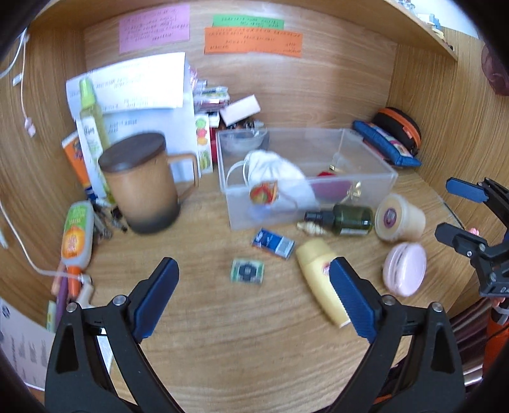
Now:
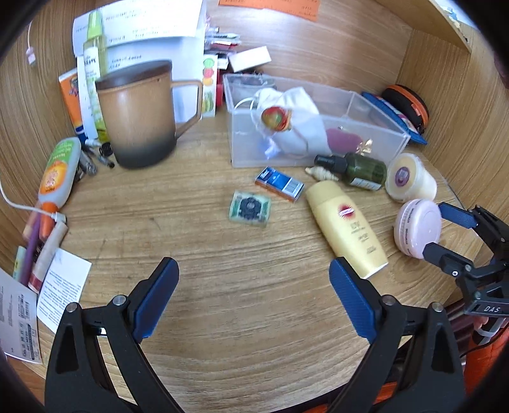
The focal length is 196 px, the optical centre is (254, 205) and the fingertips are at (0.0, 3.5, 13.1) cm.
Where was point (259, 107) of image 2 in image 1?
[249, 176]
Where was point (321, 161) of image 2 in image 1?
[310, 218]
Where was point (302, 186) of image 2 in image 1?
[293, 244]
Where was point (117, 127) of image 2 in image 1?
[126, 204]
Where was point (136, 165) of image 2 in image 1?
[147, 231]
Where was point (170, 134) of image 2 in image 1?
[173, 204]
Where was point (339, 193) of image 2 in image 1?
[325, 250]
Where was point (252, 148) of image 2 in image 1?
[247, 210]
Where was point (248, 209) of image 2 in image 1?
[245, 273]
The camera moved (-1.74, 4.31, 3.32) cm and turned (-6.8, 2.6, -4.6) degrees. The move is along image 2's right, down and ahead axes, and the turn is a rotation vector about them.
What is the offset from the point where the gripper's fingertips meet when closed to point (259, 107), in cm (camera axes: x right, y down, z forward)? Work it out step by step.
Same point in image 1: (249, 176)
Lens distortion: too large to triangulate
Estimated depth ≈ 19.7 cm
Right of the camera ≈ 0.6 cm
Down from the camera ≈ -10.8 cm
From the fingertips = (right, down, depth) - fingertips = (0.6, -10.8, 19.7) - (0.0, 3.5, 13.1) = (0.6, -14.3, 6.6) cm
Between the fingers? no
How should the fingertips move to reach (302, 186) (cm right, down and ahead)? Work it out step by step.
Same point in image 1: (293, 244)
Lens distortion: small
Corrected for the turn = (293, 244) rotated by (6.8, -2.6, 4.6) degrees = (281, 223)
Parallax in y = 223 - 186 = 37 px
Pixels from centre = 223 - 205 = 18 px
Depth = (focal length × move down - pixels from centre × move ahead) / parallax = (196 × 4.31 - 18 × 3.32) / 37 = (844.76 - 59.76) / 37 = 785 / 37 = 21.2 cm
Right of the camera = (x - centre x) × depth / focal length = (302 - 254) × 21.2 / 196 = 5.2 cm
Down from the camera = (y - centre y) × depth / focal length = (186 - 205) × 21.2 / 196 = -2.1 cm
From the fingertips = (right, down, depth) - fingertips = (5.2, -2.1, 21.2) - (0.0, 3.5, 13.1) = (5.2, -5.6, 8.1) cm
Between the fingers? no
